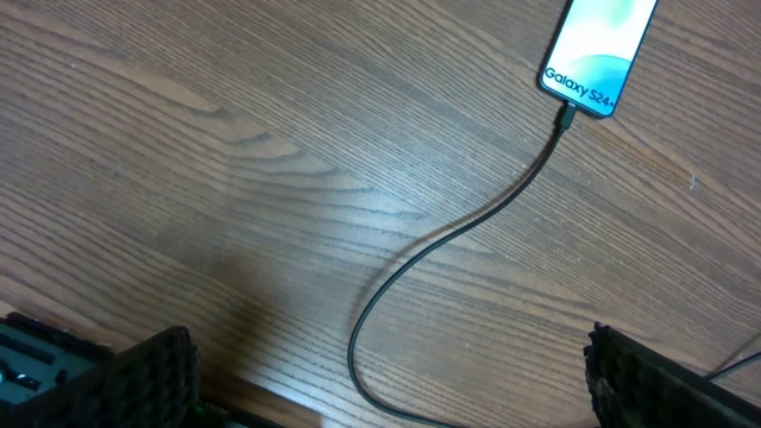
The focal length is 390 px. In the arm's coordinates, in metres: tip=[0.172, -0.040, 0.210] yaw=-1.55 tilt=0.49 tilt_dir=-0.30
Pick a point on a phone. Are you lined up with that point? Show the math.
Phone: at (601, 35)
Going straight down, the gripper lands at: (333, 257)
Error right in the image ≈ 0.230 m
Error up in the image ≈ 0.196 m
Image right, in the arm's axes = (cos(yaw), sin(yaw)) = (cos(-1.55), sin(-1.55)) = (0.021, -1.000)
Image up, in the arm's axes = (-sin(yaw), cos(yaw)) = (1.000, 0.021)
Move = error right × image right + error up × image up = 0.230 × (0.021, -1.000) + 0.196 × (1.000, 0.021) = (0.201, -0.226) m
Goal = tip + move = (0.172, -0.040) + (0.201, -0.226) = (0.373, -0.266) m
Length of the move = √(0.201² + (-0.226)²) = 0.302 m
Lined up (within 0.02 m)? 0.302 ≥ 0.02, so no
